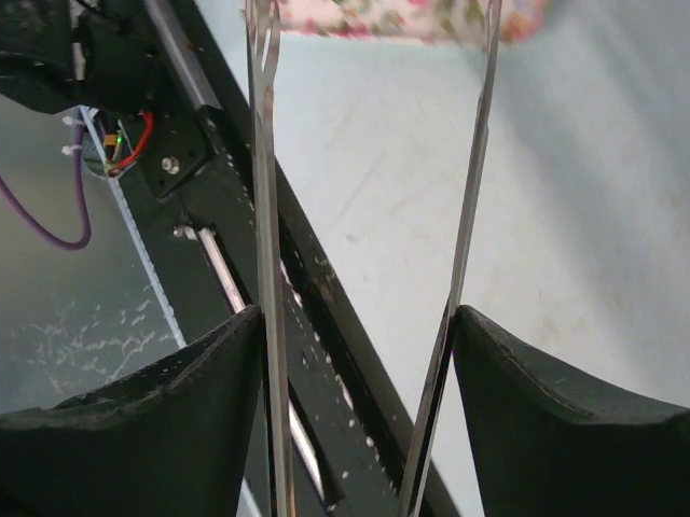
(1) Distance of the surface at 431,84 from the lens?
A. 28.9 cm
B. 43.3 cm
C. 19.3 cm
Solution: A
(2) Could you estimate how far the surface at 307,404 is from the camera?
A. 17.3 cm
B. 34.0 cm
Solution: B
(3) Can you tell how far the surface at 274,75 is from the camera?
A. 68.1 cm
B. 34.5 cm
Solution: B
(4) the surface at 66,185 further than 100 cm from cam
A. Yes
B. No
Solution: B
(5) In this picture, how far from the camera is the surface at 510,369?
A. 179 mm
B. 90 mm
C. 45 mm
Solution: B
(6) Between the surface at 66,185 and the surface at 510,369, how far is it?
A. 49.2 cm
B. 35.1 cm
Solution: A
